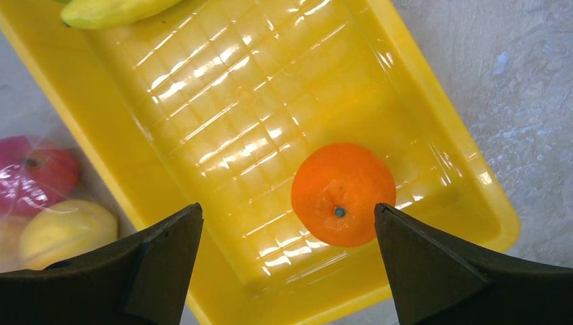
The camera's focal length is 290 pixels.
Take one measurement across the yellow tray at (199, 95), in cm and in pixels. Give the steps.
Actual size ≈ 23.9 cm
Edges: (121, 204), (408, 32)
Size in the image = sqrt((408 - 121)^2 + (204 - 32)^2) = 335 px
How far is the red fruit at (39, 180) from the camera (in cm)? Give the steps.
Actual size ≈ 7.1 cm
Edges: (39, 139), (39, 211)
Size in the image = 211 - 139 = 72 px
Depth = focal length * actual size / size in the image = 290 * 7.1 / 72 = 28.6 cm
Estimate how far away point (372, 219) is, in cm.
19.0
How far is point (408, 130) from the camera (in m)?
0.232
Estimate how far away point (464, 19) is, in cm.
21.1
